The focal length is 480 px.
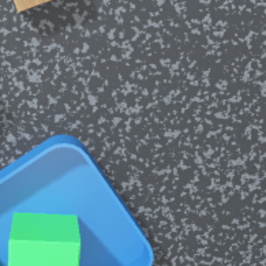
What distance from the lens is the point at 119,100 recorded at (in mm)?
325

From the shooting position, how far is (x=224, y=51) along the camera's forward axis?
12.96 inches

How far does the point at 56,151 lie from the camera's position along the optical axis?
32.3cm

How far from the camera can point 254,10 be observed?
32.6 cm

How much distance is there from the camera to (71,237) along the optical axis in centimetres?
30.0
